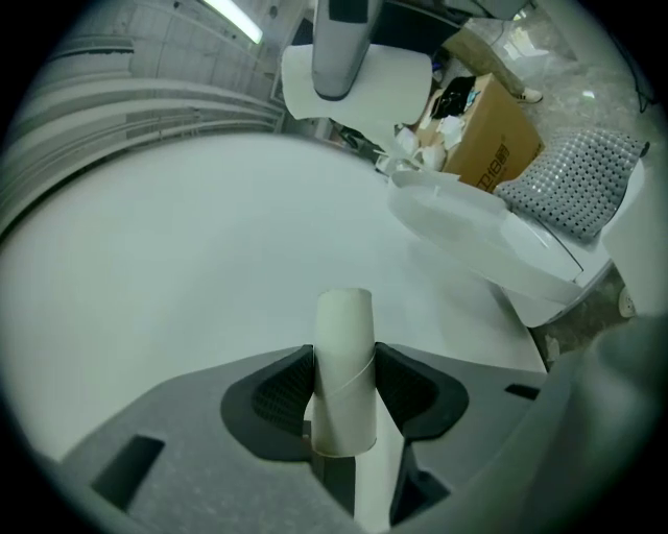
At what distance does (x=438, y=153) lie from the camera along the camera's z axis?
0.658m

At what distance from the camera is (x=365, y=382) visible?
0.099 meters

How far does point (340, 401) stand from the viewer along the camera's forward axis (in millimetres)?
95

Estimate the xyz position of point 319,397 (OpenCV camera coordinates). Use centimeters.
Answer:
(-1.3, 10.0, 9.9)

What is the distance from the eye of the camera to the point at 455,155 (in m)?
0.575

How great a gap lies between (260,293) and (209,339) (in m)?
0.091

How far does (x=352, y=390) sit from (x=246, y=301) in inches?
6.81

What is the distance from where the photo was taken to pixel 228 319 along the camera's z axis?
6.76 inches

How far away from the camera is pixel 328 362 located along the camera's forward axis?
103 millimetres

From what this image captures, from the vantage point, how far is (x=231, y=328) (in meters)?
0.167

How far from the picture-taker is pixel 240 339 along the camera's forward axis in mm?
164

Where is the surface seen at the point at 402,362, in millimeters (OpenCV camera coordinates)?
(38, 55, 79)

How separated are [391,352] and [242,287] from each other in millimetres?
209

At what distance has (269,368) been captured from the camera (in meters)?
0.072

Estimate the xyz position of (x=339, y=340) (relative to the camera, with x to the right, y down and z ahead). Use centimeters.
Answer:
(0.2, 5.2, 10.5)
